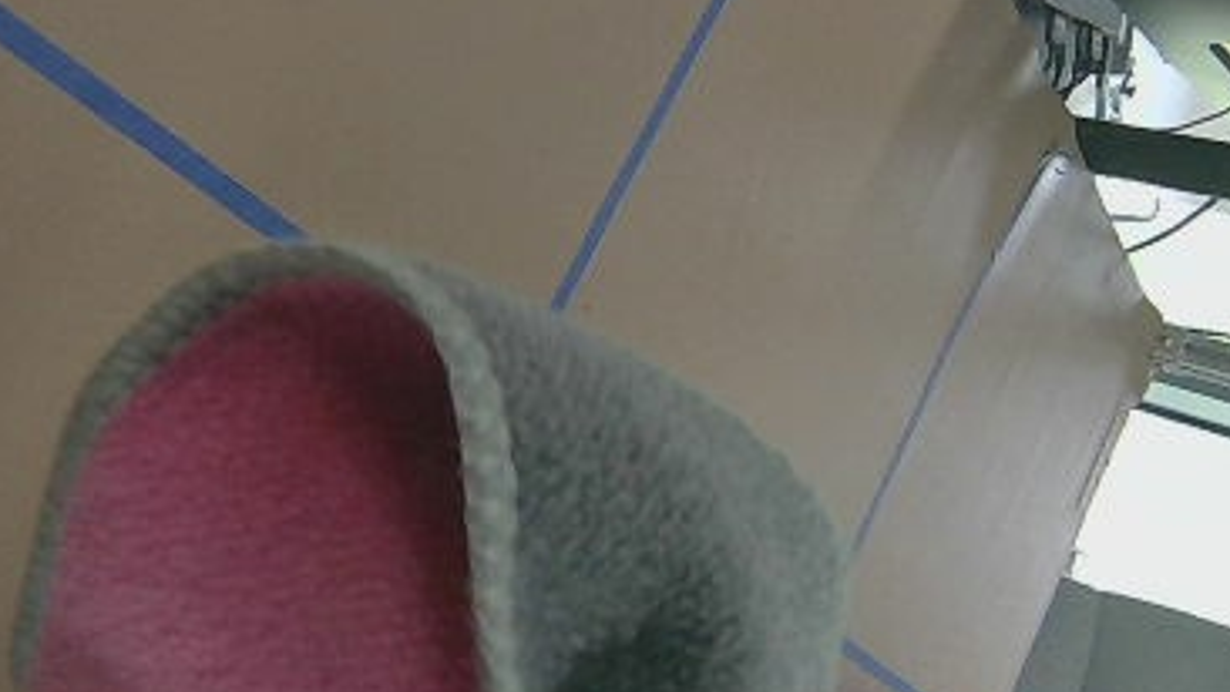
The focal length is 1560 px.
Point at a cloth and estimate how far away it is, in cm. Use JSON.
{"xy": [428, 633], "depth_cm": 18.6}
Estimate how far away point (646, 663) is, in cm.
17.3
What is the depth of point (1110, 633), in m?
2.128
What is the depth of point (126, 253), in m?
0.528
